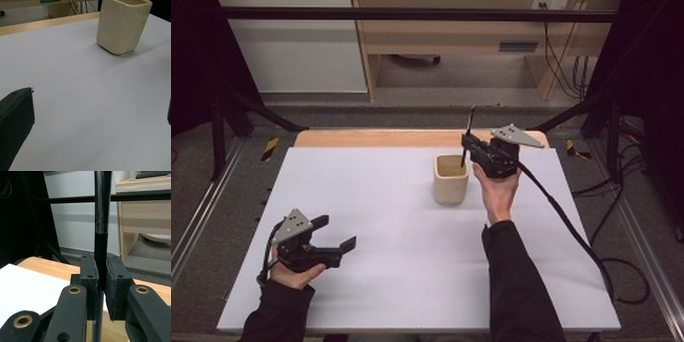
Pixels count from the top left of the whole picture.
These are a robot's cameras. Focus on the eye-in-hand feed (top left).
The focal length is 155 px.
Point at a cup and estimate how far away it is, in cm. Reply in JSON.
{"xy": [122, 24], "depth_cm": 29.4}
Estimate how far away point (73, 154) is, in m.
0.179
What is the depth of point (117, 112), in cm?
23.2
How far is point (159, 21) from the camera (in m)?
0.556
